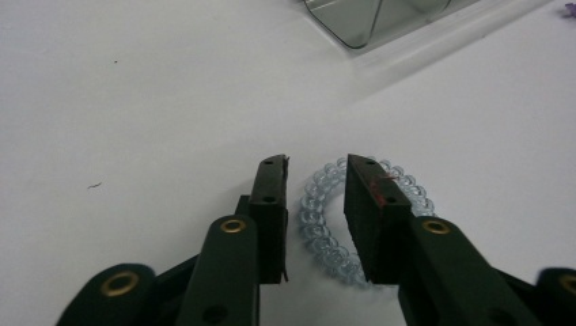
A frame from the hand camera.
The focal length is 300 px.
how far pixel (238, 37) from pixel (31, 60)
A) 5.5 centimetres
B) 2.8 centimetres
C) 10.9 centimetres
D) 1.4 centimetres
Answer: C)
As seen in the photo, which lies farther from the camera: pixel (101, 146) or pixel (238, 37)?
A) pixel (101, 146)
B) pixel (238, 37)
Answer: B)
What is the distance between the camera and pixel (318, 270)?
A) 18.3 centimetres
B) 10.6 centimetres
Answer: B)
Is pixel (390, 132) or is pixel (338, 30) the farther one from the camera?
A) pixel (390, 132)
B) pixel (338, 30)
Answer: B)
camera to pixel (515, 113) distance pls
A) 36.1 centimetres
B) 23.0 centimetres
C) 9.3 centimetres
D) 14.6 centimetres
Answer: D)
